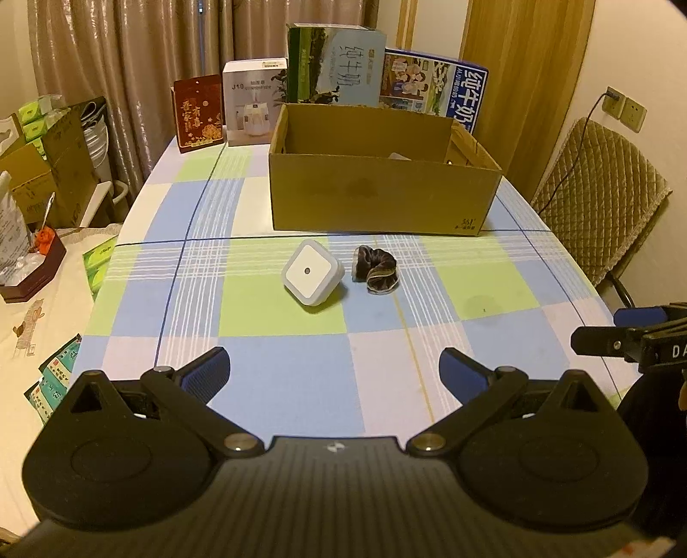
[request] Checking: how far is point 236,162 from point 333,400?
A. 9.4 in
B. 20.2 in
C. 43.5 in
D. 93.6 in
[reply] B
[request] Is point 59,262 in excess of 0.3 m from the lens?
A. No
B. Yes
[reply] B
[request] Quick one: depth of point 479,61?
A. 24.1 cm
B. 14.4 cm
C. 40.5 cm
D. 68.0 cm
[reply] D
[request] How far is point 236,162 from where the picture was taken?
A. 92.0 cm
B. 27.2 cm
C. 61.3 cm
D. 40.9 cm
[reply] C
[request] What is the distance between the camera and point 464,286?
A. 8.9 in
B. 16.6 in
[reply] B
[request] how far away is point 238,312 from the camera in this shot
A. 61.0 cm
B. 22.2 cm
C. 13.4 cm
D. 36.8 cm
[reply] D
